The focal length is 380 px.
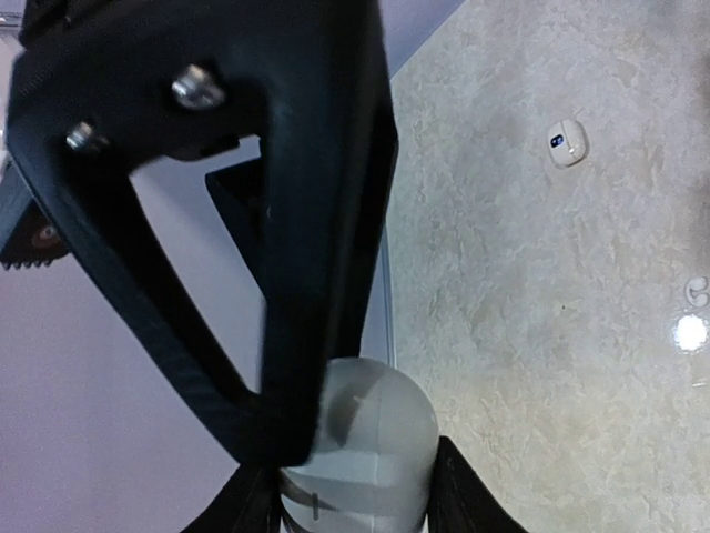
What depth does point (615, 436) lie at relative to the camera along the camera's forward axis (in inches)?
11.59

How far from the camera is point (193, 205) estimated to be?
2.004 feet

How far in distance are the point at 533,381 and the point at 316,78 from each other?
45.8 cm

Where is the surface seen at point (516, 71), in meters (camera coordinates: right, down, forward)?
(0.236, -0.271, 0.461)

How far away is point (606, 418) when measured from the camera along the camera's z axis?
1.015 ft

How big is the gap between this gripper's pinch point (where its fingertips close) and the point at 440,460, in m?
0.025

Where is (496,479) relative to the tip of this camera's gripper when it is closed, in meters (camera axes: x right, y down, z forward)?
(0.192, 0.237, 0.328)

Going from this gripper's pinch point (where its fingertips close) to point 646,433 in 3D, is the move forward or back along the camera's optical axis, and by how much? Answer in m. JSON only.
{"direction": "forward", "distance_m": 0.172}

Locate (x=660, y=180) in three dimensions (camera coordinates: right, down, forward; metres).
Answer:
(0.307, -0.080, 0.283)

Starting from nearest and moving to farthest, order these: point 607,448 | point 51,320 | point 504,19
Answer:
point 607,448 → point 51,320 → point 504,19

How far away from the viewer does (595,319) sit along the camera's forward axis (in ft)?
1.126

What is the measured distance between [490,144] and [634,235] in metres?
0.257

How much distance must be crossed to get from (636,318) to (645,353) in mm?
37

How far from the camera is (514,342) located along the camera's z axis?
0.439 meters

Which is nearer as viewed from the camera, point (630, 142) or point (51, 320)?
point (630, 142)

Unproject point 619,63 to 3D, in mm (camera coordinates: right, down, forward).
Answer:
(307, -225, 317)

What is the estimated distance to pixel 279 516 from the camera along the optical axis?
0.085 meters

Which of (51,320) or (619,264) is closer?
(619,264)

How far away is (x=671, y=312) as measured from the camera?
266mm

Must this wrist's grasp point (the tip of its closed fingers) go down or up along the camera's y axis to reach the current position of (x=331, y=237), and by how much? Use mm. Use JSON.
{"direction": "up", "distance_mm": 56}

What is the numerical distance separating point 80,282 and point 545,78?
73.5 centimetres

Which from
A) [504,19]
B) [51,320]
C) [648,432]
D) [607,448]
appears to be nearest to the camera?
[648,432]

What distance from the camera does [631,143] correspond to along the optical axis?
1.024 ft

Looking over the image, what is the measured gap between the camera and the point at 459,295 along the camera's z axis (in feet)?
1.763

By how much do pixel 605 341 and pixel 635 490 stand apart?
164mm

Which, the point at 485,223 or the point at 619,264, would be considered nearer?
the point at 619,264

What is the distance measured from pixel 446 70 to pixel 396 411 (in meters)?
0.671
